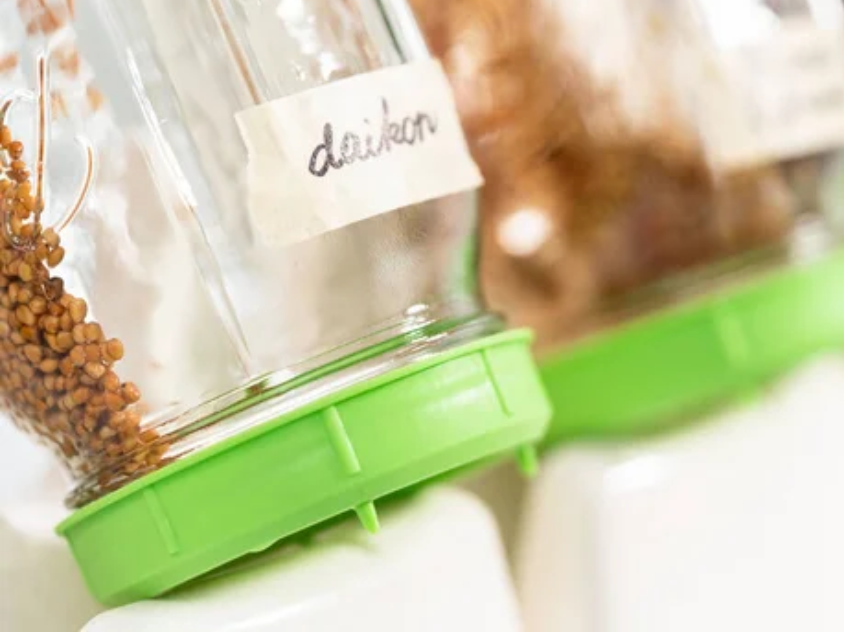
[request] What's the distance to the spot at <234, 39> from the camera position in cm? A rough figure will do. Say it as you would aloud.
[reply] forty-two centimetres
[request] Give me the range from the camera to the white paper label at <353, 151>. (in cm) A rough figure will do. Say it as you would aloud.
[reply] forty-one centimetres
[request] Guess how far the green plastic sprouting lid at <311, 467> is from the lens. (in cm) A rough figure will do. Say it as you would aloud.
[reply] forty centimetres
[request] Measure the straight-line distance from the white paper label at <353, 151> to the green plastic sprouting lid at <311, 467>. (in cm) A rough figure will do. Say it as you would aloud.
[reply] six centimetres
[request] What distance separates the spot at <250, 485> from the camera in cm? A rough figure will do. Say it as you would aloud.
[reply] forty centimetres
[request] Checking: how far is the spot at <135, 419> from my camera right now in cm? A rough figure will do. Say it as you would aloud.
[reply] forty-one centimetres
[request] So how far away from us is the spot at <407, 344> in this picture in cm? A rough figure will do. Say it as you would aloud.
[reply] forty-two centimetres
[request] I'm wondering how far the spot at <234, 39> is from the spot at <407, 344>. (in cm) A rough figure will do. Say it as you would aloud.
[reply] seven centimetres
